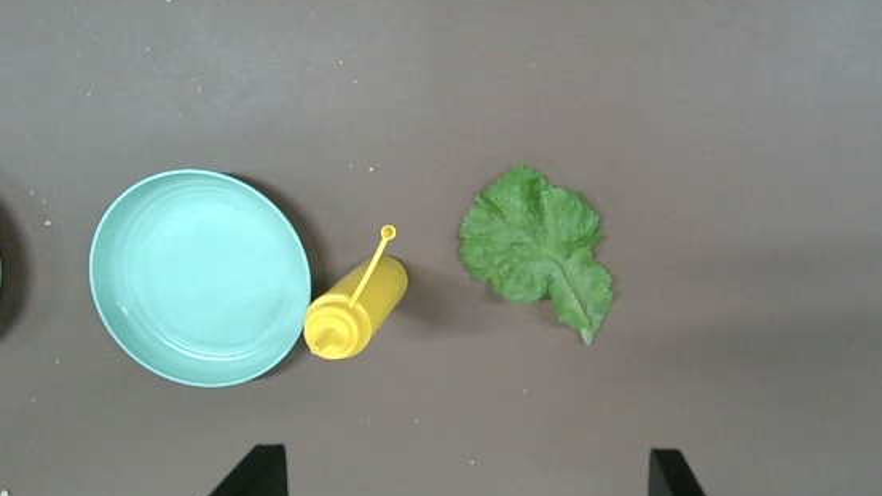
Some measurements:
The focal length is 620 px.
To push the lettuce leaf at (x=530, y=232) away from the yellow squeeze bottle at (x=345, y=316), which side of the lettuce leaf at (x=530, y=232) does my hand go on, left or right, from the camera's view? left
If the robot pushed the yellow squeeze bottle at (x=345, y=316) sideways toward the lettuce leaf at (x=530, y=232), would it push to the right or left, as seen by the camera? right
